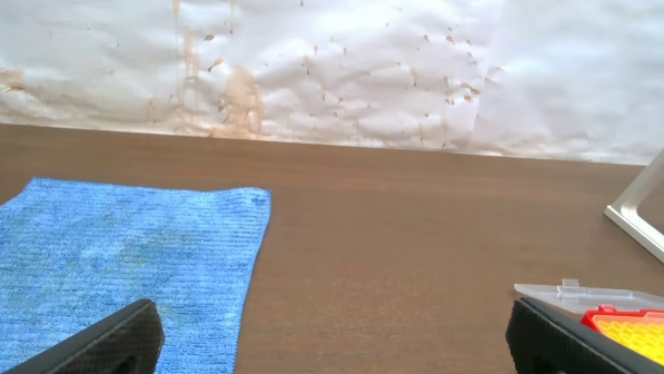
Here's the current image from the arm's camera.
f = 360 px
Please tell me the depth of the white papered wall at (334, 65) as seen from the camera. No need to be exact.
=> ~573 mm
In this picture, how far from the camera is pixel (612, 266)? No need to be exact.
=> ~401 mm
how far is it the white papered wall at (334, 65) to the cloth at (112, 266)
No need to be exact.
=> ~416 mm
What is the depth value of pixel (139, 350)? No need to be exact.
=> ~89 mm
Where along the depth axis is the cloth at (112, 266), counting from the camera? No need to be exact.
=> ~330 mm
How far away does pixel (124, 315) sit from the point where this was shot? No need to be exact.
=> ~85 mm
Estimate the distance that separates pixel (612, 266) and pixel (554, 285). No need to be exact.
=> ~92 mm
